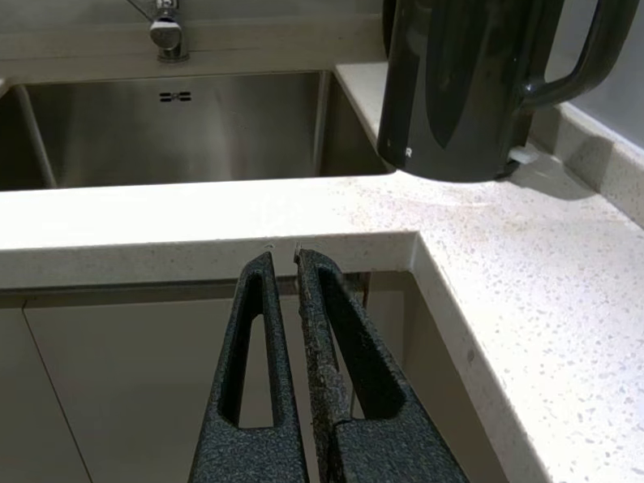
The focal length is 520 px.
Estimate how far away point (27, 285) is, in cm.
42.9
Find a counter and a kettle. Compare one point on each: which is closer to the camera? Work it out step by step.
Counter: pixel (583, 312), depth ≈ 32.9 cm
Kettle: pixel (460, 86), depth ≈ 42.3 cm
Depths: 32.9 < 42.3
Closer to the camera: counter
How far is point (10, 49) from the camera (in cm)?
82.8
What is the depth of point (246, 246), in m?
0.416
